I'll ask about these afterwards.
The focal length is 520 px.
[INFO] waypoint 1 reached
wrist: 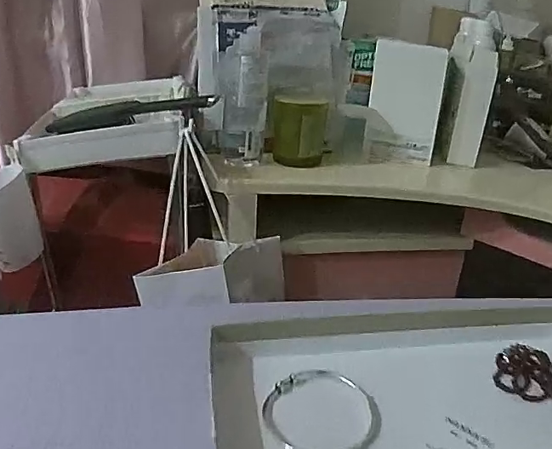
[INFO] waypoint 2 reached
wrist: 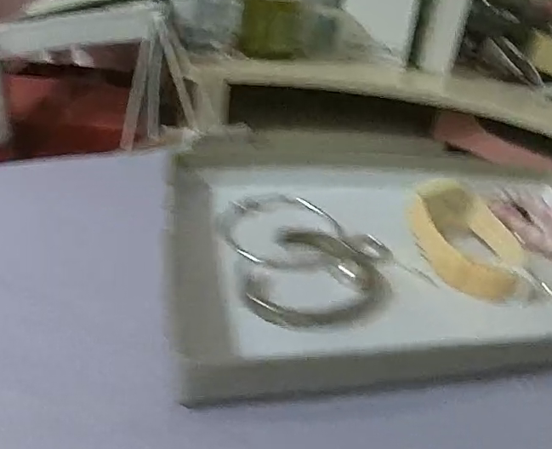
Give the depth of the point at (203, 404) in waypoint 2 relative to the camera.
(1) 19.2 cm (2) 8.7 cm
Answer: 1
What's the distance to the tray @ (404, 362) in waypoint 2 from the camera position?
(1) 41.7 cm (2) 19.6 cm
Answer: 2
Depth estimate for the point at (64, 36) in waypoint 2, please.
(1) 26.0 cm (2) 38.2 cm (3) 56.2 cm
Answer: 3
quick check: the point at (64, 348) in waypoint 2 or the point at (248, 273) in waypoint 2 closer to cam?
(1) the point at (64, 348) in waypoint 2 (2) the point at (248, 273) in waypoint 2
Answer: 1
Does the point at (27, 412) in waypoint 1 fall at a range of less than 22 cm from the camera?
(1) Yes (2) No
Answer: 2
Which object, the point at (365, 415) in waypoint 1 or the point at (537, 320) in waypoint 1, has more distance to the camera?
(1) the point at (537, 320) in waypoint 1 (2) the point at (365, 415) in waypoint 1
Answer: 1
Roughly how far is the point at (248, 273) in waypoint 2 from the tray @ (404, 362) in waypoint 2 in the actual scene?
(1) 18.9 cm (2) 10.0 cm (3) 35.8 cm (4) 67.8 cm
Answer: 2
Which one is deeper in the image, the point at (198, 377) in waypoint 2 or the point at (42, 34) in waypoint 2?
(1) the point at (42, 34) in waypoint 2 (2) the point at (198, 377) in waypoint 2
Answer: 1
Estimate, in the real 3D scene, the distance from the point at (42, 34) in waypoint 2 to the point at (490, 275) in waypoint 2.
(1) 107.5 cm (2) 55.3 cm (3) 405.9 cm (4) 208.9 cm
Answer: 2
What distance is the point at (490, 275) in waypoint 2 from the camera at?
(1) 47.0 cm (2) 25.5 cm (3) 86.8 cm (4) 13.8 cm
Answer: 2
